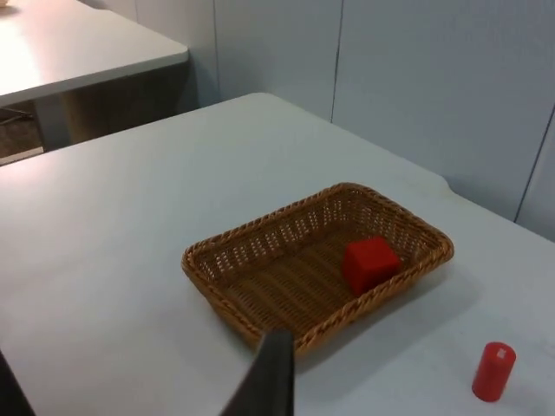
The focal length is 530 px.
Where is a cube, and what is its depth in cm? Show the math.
Pixel: (370, 264)
Edge pixels: (343, 276), (392, 248)
Apparent span = √((392 − 343)² + (276 − 248)²) = 56 px
Physical span ≈ 6.9 cm
Depth = focal length × physical span / apparent span = 530 × 6.9 / 56 = 65.3 cm
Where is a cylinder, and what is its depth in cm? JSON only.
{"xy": [493, 372], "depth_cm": 51.1}
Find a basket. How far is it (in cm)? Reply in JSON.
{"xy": [261, 229], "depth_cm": 67.2}
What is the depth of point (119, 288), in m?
0.651
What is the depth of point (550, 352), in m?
0.597
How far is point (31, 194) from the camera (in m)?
0.819
